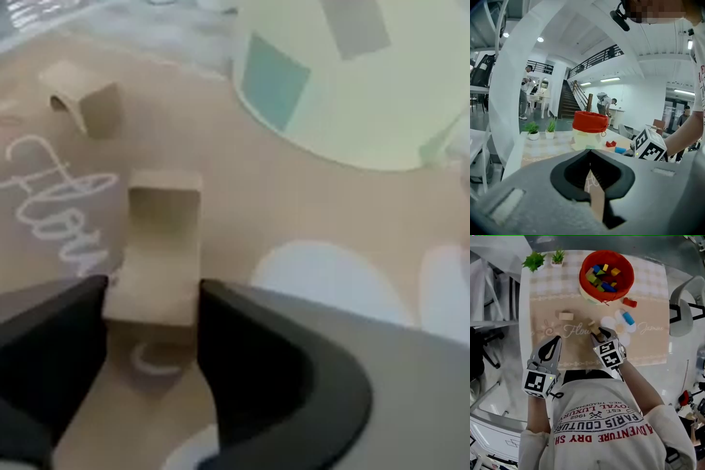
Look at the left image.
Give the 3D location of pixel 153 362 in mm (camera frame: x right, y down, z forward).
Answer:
(-28, 48, 108)

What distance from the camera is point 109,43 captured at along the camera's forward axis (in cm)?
23.2

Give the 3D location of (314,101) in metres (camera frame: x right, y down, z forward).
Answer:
(0.046, -0.069, 0.149)

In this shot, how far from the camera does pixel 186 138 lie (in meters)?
0.17

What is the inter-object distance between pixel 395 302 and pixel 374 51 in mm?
110

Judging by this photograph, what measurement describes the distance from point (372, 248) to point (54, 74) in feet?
0.70

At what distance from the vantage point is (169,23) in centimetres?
26.8

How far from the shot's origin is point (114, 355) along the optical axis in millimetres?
107

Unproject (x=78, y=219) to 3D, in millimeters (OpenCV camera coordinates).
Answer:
(-76, -4, 132)

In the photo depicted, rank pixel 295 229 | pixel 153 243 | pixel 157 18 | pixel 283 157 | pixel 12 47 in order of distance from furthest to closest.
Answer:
1. pixel 157 18
2. pixel 12 47
3. pixel 283 157
4. pixel 295 229
5. pixel 153 243

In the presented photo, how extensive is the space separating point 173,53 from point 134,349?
0.799 feet

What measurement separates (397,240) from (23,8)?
122.7 centimetres

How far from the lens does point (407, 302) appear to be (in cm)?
13.3

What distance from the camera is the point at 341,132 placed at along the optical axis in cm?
15.7

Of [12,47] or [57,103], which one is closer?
[57,103]

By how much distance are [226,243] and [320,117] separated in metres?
0.09

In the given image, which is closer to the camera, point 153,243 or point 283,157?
point 153,243

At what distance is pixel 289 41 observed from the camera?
0.431ft

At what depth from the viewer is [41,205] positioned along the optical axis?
0.13m

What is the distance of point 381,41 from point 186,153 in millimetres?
116

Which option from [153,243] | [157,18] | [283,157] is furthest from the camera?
[157,18]

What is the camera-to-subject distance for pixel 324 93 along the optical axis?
142 millimetres

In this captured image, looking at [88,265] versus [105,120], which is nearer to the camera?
[88,265]
